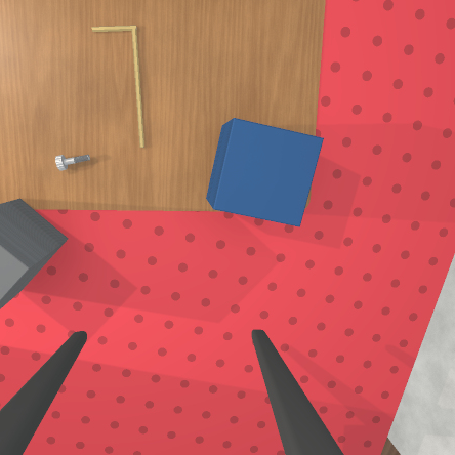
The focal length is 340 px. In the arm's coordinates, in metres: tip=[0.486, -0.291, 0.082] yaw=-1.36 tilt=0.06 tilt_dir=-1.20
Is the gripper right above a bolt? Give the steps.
Bolt: pixel (66, 162)
Spot straight below the gripper: (173, 240)
Offset right in the picture ≈ -0.066 m
Offset up in the picture ≈ 0.055 m
Picture right, in the arm's axes = (cos(yaw), sin(yaw)) = (cos(-1.36), sin(-1.36)) = (0.209, -0.978)
Picture up, in the arm's axes = (-sin(yaw), cos(yaw)) = (0.978, 0.209)
Move = offset right × picture right + offset up × picture up = -0.066 × (0.209, -0.978) + 0.055 × (0.978, 0.209) = (0.040, 0.076) m
Target = tip + move = (0.486, -0.291) + (0.040, 0.076) = (0.526, -0.215) m
Distance to move = √(0.040² + 0.076²) = 0.086 m
Lined up (within 0.02 m)? 0.086 ≥ 0.02, so no
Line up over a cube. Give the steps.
Cube: pixel (263, 171)
Spot straight below the gripper: (173, 240)
Offset right in the picture ≈ 0.050 m
Offset up in the picture ≈ 0.049 m
Picture right, in the arm's axes = (cos(yaw), sin(yaw)) = (cos(-1.36), sin(-1.36)) = (0.209, -0.978)
Picture up, in the arm's axes = (-sin(yaw), cos(yaw)) = (0.978, 0.209)
Move = offset right × picture right + offset up × picture up = 0.050 × (0.209, -0.978) + 0.049 × (0.978, 0.209) = (0.058, -0.039) m
Target = tip + move = (0.486, -0.291) + (0.058, -0.039) = (0.544, -0.330) m
Distance to move = √(0.058² + (-0.039)²) = 0.070 m
Lined up to begin with (within 0.02 m)? 0.070 ≥ 0.02, so no
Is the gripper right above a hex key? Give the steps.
Hex key: pixel (135, 71)
Spot straight below the gripper: (173, 240)
Offset right in the picture ≈ -0.019 m
Offset up in the picture ≈ 0.110 m
Picture right, in the arm's axes = (cos(yaw), sin(yaw)) = (cos(-1.36), sin(-1.36)) = (0.209, -0.978)
Picture up, in the arm's axes = (-sin(yaw), cos(yaw)) = (0.978, 0.209)
Move = offset right × picture right + offset up × picture up = -0.019 × (0.209, -0.978) + 0.110 × (0.978, 0.209) = (0.104, 0.042) m
Target = tip + move = (0.486, -0.291) + (0.104, 0.042) = (0.590, -0.249) m
Distance to move = √(0.104² + 0.042²) = 0.112 m
Lined up (within 0.02 m)? 0.112 ≥ 0.02, so no
